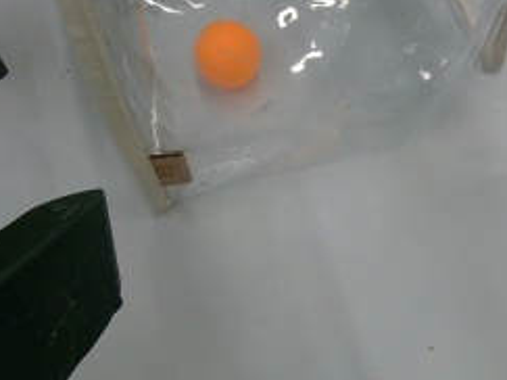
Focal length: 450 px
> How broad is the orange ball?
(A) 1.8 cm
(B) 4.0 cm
B
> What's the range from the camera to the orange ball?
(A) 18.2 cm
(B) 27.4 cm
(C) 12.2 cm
B
